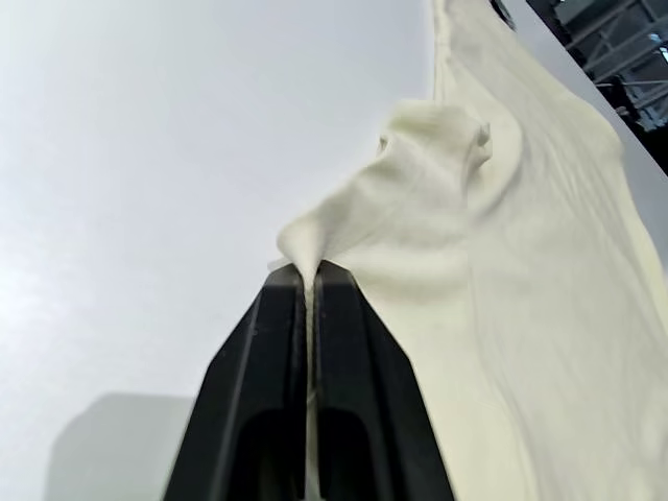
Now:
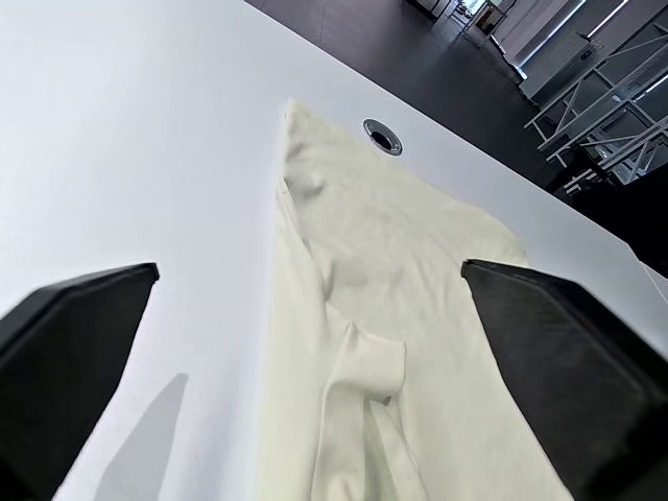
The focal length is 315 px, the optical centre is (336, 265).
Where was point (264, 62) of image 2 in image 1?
out of view
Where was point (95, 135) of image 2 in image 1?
out of view
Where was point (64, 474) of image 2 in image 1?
on the gripper
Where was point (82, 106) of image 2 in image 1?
out of view
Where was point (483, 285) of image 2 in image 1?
on the gripper
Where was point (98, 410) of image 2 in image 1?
on the gripper
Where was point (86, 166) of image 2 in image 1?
out of view
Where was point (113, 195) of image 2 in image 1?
out of view
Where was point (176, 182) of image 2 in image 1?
out of view
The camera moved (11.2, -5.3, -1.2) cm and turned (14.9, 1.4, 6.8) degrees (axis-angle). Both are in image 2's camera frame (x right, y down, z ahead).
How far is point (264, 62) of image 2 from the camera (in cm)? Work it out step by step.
Same point in image 1: out of view, so can't triangulate
Depth ≈ 32.4 cm
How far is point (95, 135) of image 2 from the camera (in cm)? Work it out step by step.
Same point in image 1: out of view, so can't triangulate
Depth ≈ 18.7 cm
